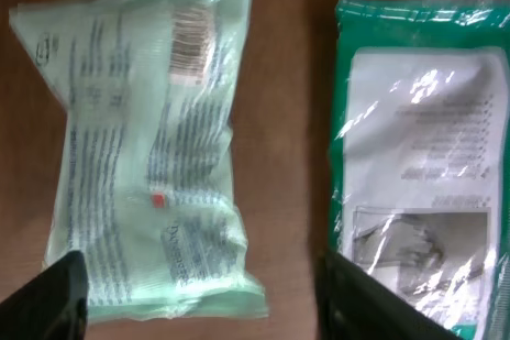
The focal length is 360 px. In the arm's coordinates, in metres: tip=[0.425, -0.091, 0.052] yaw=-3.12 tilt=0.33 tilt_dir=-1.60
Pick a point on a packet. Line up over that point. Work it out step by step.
Packet: at (134, 47)
Going straight down, the gripper lands at: (198, 229)
Gap right in the picture ~ -0.020 m
Gap up in the picture ~ 0.060 m
Picture right, in the arm's axes = (cos(yaw), sin(yaw)) = (cos(-3.12), sin(-3.12)) = (-1.000, -0.022)
Picture up, in the arm's axes = (-sin(yaw), cos(yaw)) = (0.022, -1.000)
Move = gap right * picture right + gap up * picture up = -0.020 * (-1.000, -0.022) + 0.060 * (0.022, -1.000) = (0.021, -0.060) m
Target = tip + move = (0.425, -0.091) + (0.021, -0.060) = (0.446, -0.151) m
Length of the move = sqrt(0.021**2 + (-0.060)**2) = 0.064 m
Already lined up (within 0.02 m)? 0.064 >= 0.02, so no
